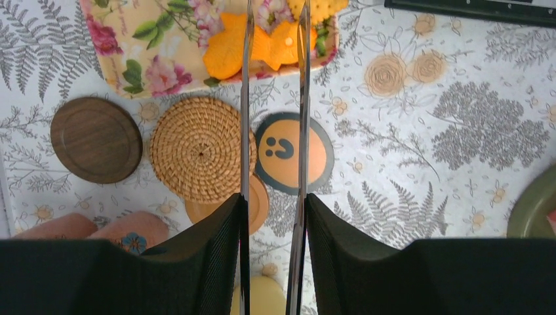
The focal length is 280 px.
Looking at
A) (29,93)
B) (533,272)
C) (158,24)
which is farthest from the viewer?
(29,93)

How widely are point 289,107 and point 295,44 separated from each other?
0.06m

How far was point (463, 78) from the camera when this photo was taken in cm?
27.1

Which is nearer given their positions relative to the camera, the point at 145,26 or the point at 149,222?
the point at 145,26

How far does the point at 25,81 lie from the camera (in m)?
0.27

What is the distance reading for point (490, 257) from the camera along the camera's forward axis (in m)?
0.03

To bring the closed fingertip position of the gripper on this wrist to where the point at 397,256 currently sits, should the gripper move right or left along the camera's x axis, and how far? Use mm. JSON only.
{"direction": "right", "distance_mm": 20}

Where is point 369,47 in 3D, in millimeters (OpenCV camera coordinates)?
(84, -105, 262)

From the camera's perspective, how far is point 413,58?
26.5cm

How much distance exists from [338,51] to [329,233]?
0.22m

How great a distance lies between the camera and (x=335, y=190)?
12.01 inches

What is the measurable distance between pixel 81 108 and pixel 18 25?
0.09 meters

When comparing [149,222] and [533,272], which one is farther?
[149,222]

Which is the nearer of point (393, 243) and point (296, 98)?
point (296, 98)

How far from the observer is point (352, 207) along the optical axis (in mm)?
311

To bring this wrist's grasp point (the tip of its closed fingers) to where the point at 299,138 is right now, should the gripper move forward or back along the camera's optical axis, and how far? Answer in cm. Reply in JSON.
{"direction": "forward", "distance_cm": 13.6}

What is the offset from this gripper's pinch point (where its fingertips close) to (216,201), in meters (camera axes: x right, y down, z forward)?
(-0.062, 0.023, 0.139)

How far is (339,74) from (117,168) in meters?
0.24

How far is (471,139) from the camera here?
0.29m

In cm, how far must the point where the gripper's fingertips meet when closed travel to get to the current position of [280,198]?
16.0

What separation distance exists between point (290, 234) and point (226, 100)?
6.41 inches

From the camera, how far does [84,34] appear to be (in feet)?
0.84

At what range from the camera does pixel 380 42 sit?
26.0cm

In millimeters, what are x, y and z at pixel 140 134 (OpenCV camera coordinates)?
(-140, -27, 284)

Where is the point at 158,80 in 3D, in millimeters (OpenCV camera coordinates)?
(-114, -76, 266)

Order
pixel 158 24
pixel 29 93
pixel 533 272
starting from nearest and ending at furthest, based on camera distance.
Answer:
pixel 533 272, pixel 158 24, pixel 29 93

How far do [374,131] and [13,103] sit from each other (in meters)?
0.36
